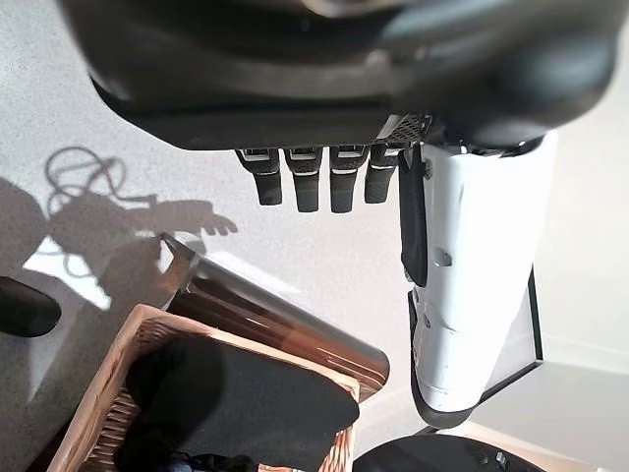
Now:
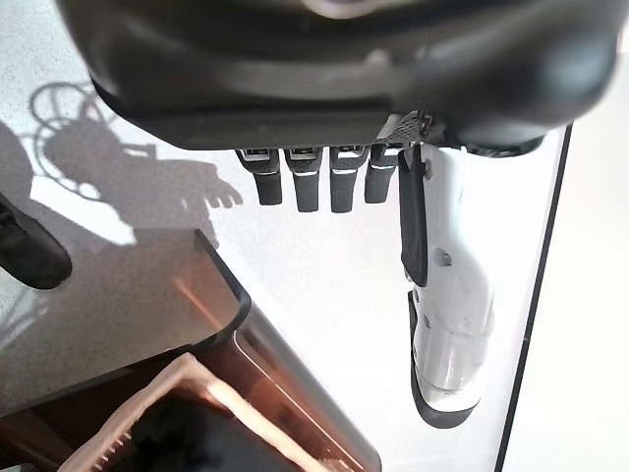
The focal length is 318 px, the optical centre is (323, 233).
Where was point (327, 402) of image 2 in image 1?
[315, 326]
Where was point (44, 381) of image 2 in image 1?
hidden
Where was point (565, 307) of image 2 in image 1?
[548, 184]
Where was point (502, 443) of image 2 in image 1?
[533, 327]
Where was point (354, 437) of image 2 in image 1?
[353, 348]
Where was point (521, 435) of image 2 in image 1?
[547, 313]
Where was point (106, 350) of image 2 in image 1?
hidden
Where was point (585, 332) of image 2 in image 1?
[573, 200]
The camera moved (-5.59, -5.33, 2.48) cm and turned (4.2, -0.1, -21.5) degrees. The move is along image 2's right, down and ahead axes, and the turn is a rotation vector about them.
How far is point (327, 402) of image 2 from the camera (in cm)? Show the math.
Match in image 1: (315, 326)
Lens distortion: small
Corrected for the turn = (315, 326) rotated by (-4.2, 0.1, 21.5) degrees = (277, 342)
Parallax in y = 342 - 402 = -60 px
Pixels from centre = 342 - 233 = 109 px
Depth = (focal length * move down - pixels from centre * move ahead) / parallax = (318 * (-5.33) - 109 * 2.48) / (-60) = (-1694.94 - 270.32) / (-60) = -1965.26 / (-60) = 32.8 cm
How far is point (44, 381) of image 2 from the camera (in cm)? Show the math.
Match in image 1: hidden, so can't triangulate
Estimated depth ~ 47.5 cm
